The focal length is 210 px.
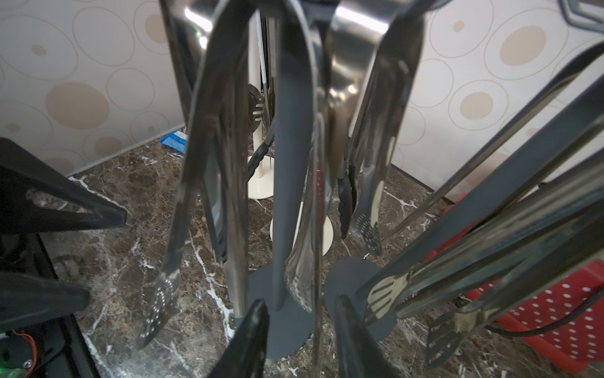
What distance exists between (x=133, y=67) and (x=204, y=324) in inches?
22.82

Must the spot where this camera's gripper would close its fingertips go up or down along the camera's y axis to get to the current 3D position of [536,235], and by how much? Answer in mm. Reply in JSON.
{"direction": "up", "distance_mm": 25}

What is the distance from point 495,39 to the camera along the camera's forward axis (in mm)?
397

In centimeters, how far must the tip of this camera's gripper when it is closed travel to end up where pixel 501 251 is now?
14.2

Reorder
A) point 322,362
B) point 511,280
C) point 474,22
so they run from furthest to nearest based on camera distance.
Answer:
1. point 474,22
2. point 322,362
3. point 511,280

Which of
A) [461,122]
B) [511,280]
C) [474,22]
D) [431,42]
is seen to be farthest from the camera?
[461,122]

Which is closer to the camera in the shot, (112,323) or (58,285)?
(58,285)

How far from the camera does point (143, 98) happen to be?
57.8 centimetres

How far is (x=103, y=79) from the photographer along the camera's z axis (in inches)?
19.42

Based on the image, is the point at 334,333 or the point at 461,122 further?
the point at 461,122

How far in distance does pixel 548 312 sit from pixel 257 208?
0.525 m

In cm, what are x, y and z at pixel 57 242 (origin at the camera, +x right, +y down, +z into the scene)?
(-45.9, 9.7, 39.7)

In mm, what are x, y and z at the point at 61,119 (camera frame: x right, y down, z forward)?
(-541, -143, 476)

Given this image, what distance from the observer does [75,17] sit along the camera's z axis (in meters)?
0.414

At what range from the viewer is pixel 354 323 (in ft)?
0.247

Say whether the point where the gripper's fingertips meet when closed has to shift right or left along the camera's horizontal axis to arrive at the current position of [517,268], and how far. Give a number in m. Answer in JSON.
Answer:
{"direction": "right", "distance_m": 0.135}

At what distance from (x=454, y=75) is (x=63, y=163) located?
94.4cm

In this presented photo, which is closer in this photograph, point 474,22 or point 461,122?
point 474,22

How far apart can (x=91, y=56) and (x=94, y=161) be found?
0.817 feet

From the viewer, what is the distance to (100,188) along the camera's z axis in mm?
475

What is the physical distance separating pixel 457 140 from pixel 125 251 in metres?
0.765

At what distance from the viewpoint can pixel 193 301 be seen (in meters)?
0.363

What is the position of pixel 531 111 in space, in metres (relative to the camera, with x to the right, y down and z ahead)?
(0.111, -0.034, 0.101)

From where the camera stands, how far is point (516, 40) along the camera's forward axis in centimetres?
38.1

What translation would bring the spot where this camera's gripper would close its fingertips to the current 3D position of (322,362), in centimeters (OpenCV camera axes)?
(3.4, 20.8, 23.8)

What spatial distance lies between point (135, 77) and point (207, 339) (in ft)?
1.947

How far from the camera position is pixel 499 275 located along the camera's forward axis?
149mm
